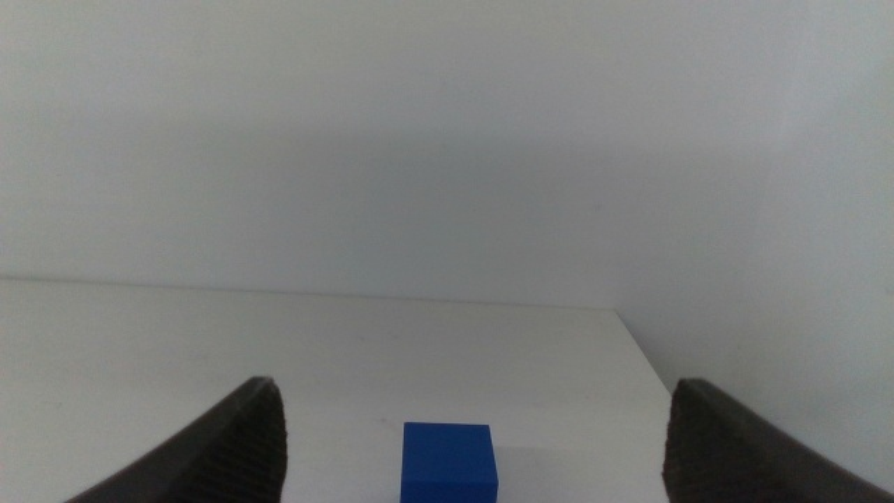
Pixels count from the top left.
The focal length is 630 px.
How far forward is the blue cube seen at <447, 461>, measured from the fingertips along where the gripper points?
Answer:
7.0 in forward.
